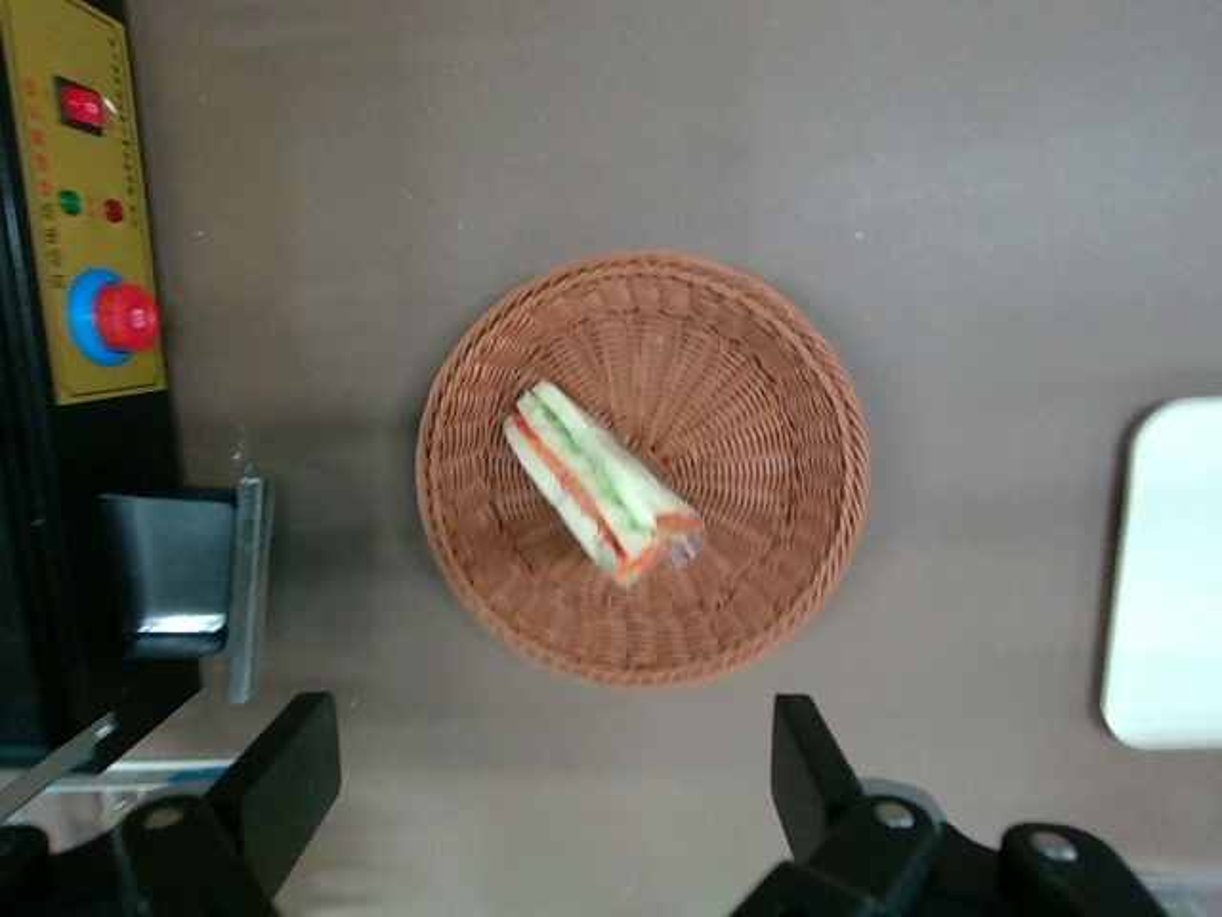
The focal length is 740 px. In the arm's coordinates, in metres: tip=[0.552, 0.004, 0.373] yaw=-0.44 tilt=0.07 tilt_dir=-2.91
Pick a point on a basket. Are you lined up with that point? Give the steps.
Basket: at (684, 354)
Going straight down, the gripper lands at: (619, 453)
Gap right in the image ≈ 0.042 m
Gap up in the image ≈ 0.056 m
Image right, in the arm's axes = (cos(yaw), sin(yaw)) = (cos(-0.44), sin(-0.44)) = (0.905, -0.426)
Image up, in the arm's axes = (-sin(yaw), cos(yaw)) = (0.426, 0.905)
Move = gap right × image right + gap up × image up = 0.042 × (0.905, -0.426) + 0.056 × (0.426, 0.905) = (0.062, 0.033) m
Target = tip + move = (0.552, 0.004) + (0.062, 0.033) = (0.614, 0.037) m
Length of the move = √(0.062² + 0.033²) = 0.070 m
Lined up (within 0.02 m)? 0.070 ≥ 0.02, so no
